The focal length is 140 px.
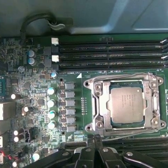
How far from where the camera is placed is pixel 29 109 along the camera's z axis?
16.2 cm

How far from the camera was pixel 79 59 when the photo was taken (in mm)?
173

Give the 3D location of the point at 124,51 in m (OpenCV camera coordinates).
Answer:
(0.051, -0.041, 0.174)

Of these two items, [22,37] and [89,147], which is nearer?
[89,147]

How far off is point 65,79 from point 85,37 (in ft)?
0.195

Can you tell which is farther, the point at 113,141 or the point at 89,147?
the point at 113,141

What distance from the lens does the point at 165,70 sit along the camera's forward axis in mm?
177

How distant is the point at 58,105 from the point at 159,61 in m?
0.139

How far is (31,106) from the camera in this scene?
0.171 metres

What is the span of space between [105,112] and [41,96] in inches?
3.20

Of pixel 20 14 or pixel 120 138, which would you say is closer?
pixel 20 14

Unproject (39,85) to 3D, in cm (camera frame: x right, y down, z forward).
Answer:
(-5.6, 0.2, 17.3)

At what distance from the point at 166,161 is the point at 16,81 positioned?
0.210 m

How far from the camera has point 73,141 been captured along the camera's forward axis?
0.170 metres

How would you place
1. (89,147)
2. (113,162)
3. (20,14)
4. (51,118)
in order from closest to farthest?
(113,162), (89,147), (20,14), (51,118)

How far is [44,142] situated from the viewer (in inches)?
6.67

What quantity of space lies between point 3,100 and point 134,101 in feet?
0.527

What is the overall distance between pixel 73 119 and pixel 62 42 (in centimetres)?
9.6

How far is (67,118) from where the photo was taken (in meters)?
0.165

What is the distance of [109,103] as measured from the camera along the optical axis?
0.166m

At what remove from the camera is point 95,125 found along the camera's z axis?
0.547 ft

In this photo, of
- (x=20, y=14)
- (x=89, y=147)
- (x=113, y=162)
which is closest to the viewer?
(x=113, y=162)

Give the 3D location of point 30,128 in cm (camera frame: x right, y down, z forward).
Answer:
(-6.4, 5.3, 16.6)
